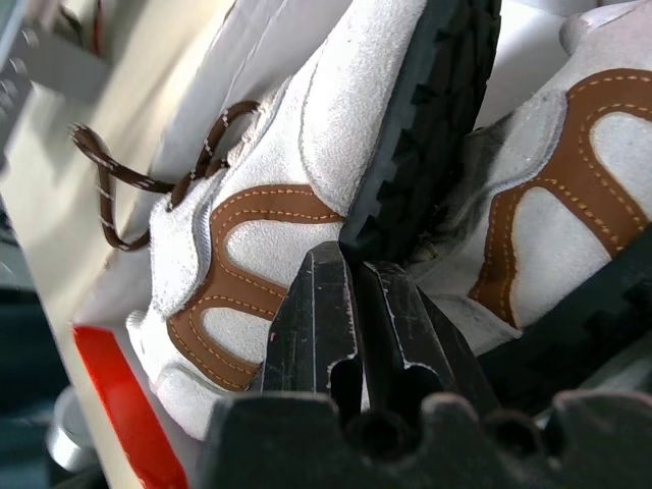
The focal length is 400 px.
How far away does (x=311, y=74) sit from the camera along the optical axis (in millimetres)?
110

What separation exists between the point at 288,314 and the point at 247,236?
0.047 metres

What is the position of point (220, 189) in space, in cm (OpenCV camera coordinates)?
(-3.0, -1.6, 11.9)

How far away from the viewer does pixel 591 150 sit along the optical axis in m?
0.088

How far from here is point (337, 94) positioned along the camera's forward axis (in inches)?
3.95

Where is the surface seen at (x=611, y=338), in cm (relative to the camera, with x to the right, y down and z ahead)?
(6.3, 2.1, 8.7)

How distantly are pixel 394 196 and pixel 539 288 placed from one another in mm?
40

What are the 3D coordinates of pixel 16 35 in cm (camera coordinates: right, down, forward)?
(-23.0, -15.7, 29.8)

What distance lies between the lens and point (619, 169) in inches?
3.33

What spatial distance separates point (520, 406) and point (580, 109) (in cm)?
7.0

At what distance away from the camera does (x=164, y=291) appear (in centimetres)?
12.6

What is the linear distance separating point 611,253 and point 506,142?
0.118 feet

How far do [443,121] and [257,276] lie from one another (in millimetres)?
64

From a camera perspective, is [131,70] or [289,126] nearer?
[289,126]

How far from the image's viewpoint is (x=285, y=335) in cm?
6.6

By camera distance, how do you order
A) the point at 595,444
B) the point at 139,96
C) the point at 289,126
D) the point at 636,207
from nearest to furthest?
the point at 595,444 → the point at 636,207 → the point at 289,126 → the point at 139,96

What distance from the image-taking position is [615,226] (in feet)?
0.276

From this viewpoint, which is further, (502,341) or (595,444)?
(502,341)

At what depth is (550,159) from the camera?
9.3 cm

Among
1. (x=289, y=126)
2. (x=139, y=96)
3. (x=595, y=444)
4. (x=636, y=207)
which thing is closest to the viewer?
(x=595, y=444)

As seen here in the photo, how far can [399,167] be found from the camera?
0.093 m

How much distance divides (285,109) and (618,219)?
0.086m
